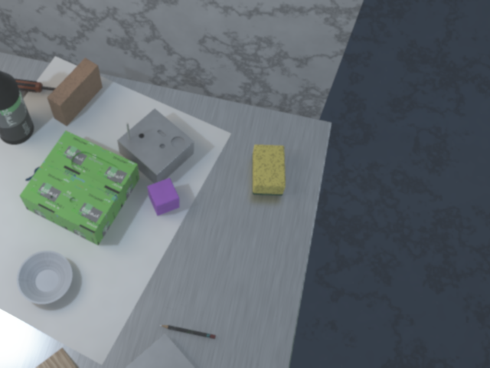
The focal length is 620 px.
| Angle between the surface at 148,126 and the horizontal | 0 deg |
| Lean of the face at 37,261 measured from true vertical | 48 deg |
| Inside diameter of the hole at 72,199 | 1 cm |
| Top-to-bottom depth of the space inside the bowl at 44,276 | 2 cm |
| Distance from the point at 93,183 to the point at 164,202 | 13 cm |
